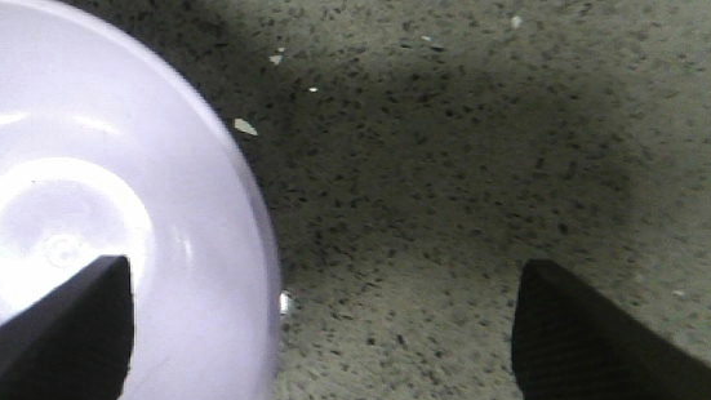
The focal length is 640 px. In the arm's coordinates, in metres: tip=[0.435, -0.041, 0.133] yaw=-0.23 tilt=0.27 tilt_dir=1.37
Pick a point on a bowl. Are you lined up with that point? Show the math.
Bowl: pixel (70, 151)
Going straight down, the gripper lands at: (328, 221)
Gap right in the image ≈ -0.071 m
Gap up in the image ≈ 0.021 m
Image right, in the arm's axes = (cos(yaw), sin(yaw)) = (cos(-0.23), sin(-0.23)) = (0.974, -0.228)
Image up, in the arm's axes = (-sin(yaw), cos(yaw)) = (0.228, 0.974)
Move = gap right * image right + gap up * image up = -0.071 * (0.974, -0.228) + 0.021 * (0.228, 0.974) = (-0.064, 0.037) m
New position = tip + move = (0.435, -0.041) + (-0.064, 0.037) = (0.371, -0.004) m
Length of the move = sqrt((-0.064)^2 + 0.037^2) = 0.074 m
Lined up (within 0.02 m)? 0.074 >= 0.02, so no
